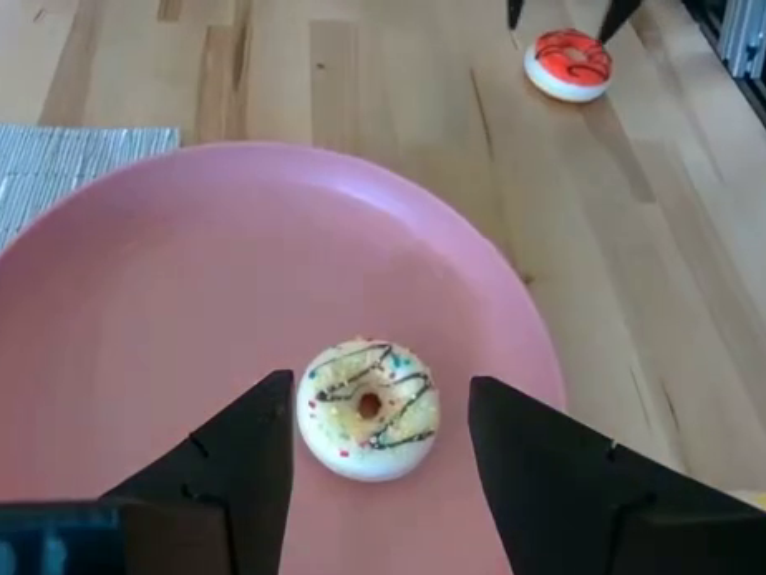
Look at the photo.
Pulled directly away from the camera, would the small cream donut at x=370, y=408 lead the way ahead of the red donut at x=569, y=65?
no

Were the red donut at x=569, y=65 swapped with the small cream donut at x=370, y=408, would the red donut at x=569, y=65 move toward the left side of the frame?
yes

To put the pink plate at x=105, y=315 dead centre, is aiming the camera a bit more to the left the correct fix?
yes

Sweeping the red donut at x=569, y=65 away from the small cream donut at x=370, y=408 means moving it which way in the image, right or left?
right

In 'the red donut at x=569, y=65 is ___ the camera than the small cream donut at x=370, y=408', which phrase, closer to or farther from, would make the sentence right?
farther from

